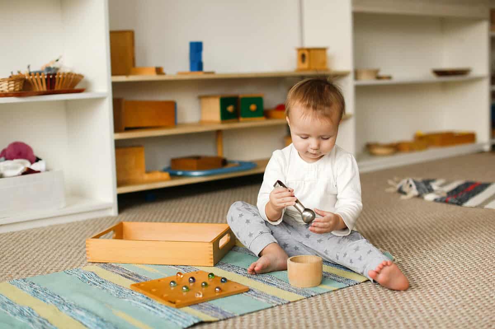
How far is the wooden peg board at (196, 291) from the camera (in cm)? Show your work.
Endpoints: (130, 284), (248, 289)
Real size ≈ 24.3 cm
Size in the image = √((248 − 130)² + (289 − 284)²) = 118 px
Focal length ≈ 570 px
Distance = focal length × real size / size in the image = 570 × 24.3 / 118 = 117.4 cm
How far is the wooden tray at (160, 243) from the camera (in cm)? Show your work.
Endpoints: (86, 240), (235, 244)
Real size ≈ 36.8 cm
Size in the image = √((235 − 86)² + (244 − 240)²) = 149 px
Distance = focal length × real size / size in the image = 570 × 36.8 / 149 = 140.8 cm
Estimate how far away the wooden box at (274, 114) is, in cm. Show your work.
Endpoints: (265, 114), (285, 114)
Real size ≈ 9.6 cm
Size in the image = 285 − 265 = 20 px
Distance = focal length × real size / size in the image = 570 × 9.6 / 20 = 273.6 cm
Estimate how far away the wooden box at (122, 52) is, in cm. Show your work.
Endpoints: (121, 30), (123, 75)
Real size ≈ 17.7 cm
Size in the image = √((123 − 121)² + (75 − 30)²) = 45 px
Distance = focal length × real size / size in the image = 570 × 17.7 / 45 = 224.2 cm
